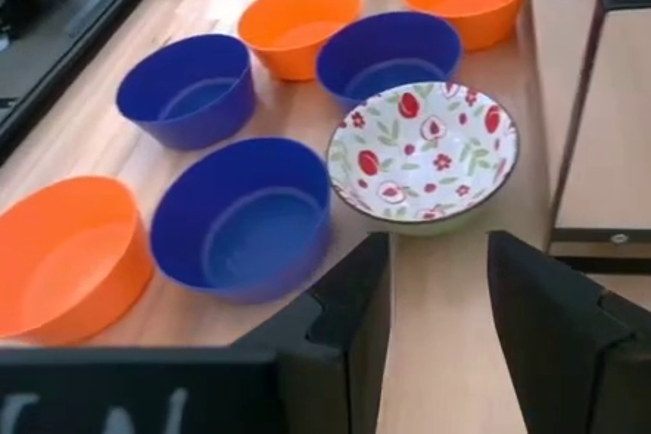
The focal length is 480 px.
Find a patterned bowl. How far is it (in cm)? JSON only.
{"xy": [421, 152], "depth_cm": 34.3}
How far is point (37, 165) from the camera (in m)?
0.431
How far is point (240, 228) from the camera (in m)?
0.346
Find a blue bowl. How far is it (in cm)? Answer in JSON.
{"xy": [186, 97], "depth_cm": 45.6}
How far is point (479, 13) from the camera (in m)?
0.401
